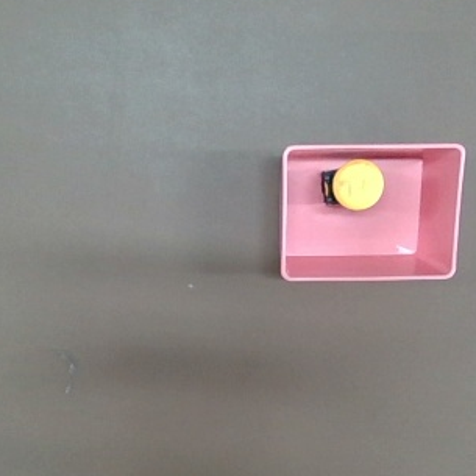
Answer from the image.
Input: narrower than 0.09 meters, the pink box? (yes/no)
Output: no
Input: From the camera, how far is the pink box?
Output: 0.560 meters
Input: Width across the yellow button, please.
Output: 0.039 meters
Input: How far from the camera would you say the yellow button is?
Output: 0.468 meters
